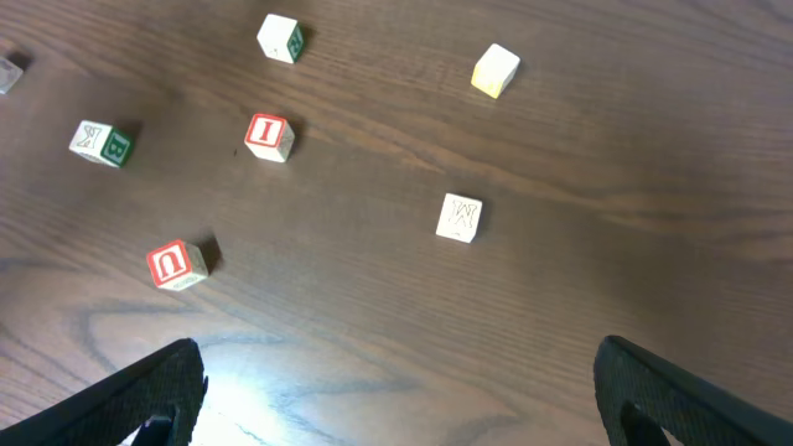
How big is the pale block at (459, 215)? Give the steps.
True span ~ 3.4 cm
Edge pixels: (454, 238), (464, 197)
Span in the image = sqrt((464 - 454)**2 + (238 - 197)**2) = 42 px
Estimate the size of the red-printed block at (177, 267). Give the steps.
True span ~ 4.0 cm
Edge pixels: (169, 242), (184, 287)
Span in the image = sqrt((184 - 169)**2 + (287 - 242)**2) = 47 px
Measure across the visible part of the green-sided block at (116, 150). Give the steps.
True span ~ 2.7 cm
Edge pixels: (110, 161), (125, 135)
Span in the image = sqrt((125 - 110)**2 + (161 - 135)**2) = 30 px
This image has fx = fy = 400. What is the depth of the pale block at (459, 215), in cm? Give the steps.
Distance = focal length * true span / span in the image = 400 * 3.4 / 42 = 32.4 cm
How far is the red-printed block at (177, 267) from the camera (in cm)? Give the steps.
Distance = focal length * true span / span in the image = 400 * 4.0 / 47 = 34.0 cm
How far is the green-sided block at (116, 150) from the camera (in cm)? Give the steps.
Distance = focal length * true span / span in the image = 400 * 2.7 / 30 = 36.0 cm
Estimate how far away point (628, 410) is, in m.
0.08
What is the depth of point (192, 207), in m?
0.37
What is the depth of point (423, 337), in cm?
32.8
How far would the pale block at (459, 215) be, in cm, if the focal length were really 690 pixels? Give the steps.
Distance = focal length * true span / span in the image = 690 * 3.4 / 42 = 55.9 cm
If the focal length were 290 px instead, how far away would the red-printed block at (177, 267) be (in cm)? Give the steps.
Distance = focal length * true span / span in the image = 290 * 4.0 / 47 = 24.7 cm
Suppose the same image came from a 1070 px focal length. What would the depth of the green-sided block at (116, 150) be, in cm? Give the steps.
Distance = focal length * true span / span in the image = 1070 * 2.7 / 30 = 96.3 cm
